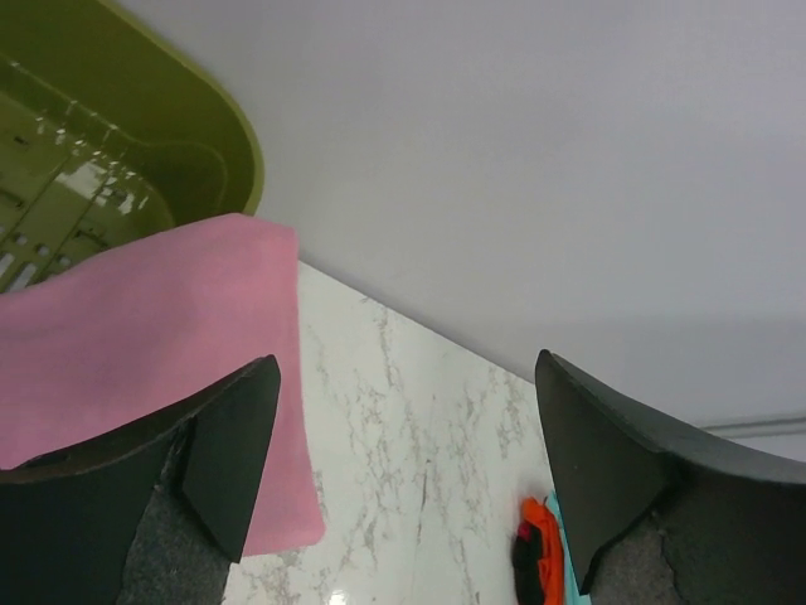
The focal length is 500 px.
**Question:** is the olive-green plastic basket at (124,144) on the left or right of the robot's hand in this shot?
**Answer:** left

**Question:** Is the olive-green plastic basket at (124,144) farther from the camera than the pink cloth at (153,320)? Answer farther if so, closer if not.
**Answer:** farther

**Question:** To get the olive-green plastic basket at (124,144) to the pink cloth at (153,320), which way does it have to go in the frame: down or up?
**Answer:** down

**Question:** is the gripper left of the pink cloth at (153,320)? Answer yes or no.
**Answer:** no

